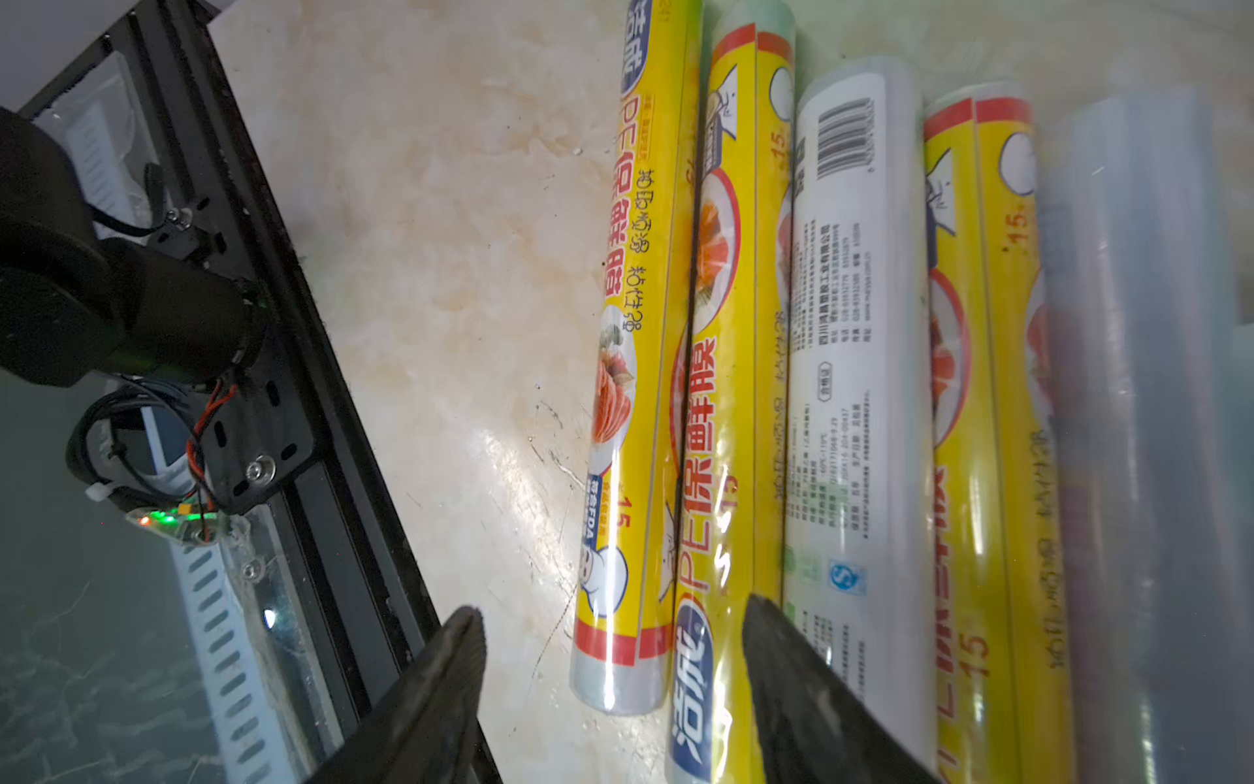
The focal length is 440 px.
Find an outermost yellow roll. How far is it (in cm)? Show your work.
Location: (631, 340)
Edges: (598, 353), (686, 360)
Apparent size = √((686 - 598)² + (360 - 353)²) = 88 px
Real size ≈ 3.8 cm
Distance from the camera = focal length × real size / apparent size = 440 × 3.8 / 88 = 19.0 cm
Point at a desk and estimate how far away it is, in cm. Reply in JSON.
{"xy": [441, 272], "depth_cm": 25.5}
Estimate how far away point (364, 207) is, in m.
0.275
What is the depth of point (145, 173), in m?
0.301
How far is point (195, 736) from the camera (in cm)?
23.3
